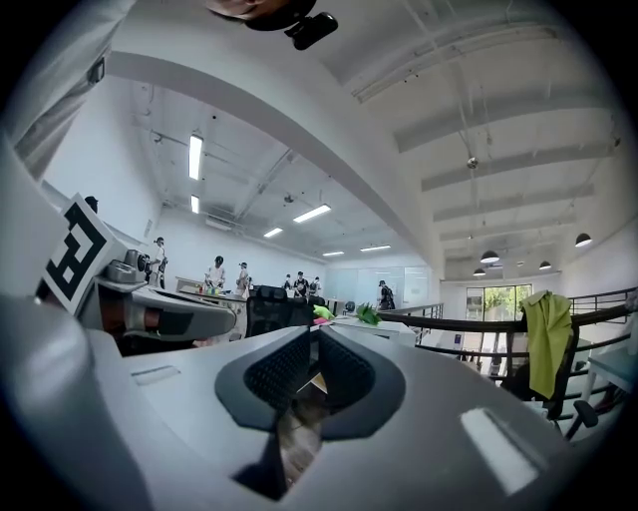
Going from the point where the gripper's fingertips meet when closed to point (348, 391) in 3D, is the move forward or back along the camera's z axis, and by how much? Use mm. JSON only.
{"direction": "back", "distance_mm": 39}

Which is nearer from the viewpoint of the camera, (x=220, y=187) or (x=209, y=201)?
(x=220, y=187)

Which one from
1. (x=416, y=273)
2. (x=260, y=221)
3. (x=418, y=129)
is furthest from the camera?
(x=260, y=221)

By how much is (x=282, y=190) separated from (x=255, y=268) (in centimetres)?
323.1

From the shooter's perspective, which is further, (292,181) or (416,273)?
(416,273)

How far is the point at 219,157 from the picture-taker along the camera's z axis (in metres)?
2.517

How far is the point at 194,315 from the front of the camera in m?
0.102

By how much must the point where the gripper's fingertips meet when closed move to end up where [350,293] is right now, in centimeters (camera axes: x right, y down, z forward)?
(132.0, 161.2, 574.8)

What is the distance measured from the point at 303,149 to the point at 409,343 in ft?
4.524

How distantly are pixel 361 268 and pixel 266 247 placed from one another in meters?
3.950

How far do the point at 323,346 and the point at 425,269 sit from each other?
5926 millimetres

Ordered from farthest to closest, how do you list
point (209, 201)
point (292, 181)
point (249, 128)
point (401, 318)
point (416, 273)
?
point (416, 273) → point (209, 201) → point (292, 181) → point (249, 128) → point (401, 318)

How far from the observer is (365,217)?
15.485 feet

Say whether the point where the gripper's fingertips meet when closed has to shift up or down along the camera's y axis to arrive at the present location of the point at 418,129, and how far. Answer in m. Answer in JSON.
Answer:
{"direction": "up", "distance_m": 1.963}

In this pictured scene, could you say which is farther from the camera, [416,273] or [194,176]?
[416,273]

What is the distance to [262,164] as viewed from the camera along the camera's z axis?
2741 mm

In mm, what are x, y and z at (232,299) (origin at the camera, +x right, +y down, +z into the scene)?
(-1677, 940, 2684)

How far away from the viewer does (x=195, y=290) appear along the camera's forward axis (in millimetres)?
2273

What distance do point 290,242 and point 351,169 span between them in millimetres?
5478

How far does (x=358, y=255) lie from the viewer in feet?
20.315

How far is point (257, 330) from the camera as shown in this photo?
1427 millimetres

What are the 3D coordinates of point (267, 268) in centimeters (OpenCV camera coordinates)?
(-199.2, 66.1, 582.7)

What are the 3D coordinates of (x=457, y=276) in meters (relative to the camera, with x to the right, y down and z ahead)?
(5.476, 0.965, 4.640)

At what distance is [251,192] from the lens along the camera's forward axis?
374.0 centimetres

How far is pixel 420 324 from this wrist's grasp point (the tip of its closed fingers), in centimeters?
134.1

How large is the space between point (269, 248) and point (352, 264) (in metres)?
3.508

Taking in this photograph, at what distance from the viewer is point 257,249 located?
225.12 inches
